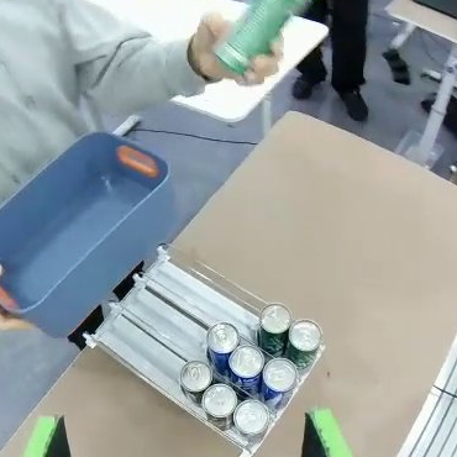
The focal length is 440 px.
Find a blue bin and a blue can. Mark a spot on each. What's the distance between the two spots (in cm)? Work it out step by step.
Blue bin: at (68, 236), depth: about 74.4 cm
Blue can: at (247, 362), depth: about 64.7 cm
Difference across the image: about 35.4 cm
Depth difference = 74.4 - 64.7 = 9.7 cm
Straight-line distance = sqrt(difference across the image^2 + depth difference^2) = sqrt(35.4^2 + 9.7^2) = 36.7 cm
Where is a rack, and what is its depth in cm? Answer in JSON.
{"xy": [153, 334], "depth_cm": 83.7}
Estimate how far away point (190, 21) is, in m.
1.356
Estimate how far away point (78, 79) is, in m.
0.728
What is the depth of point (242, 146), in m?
2.267
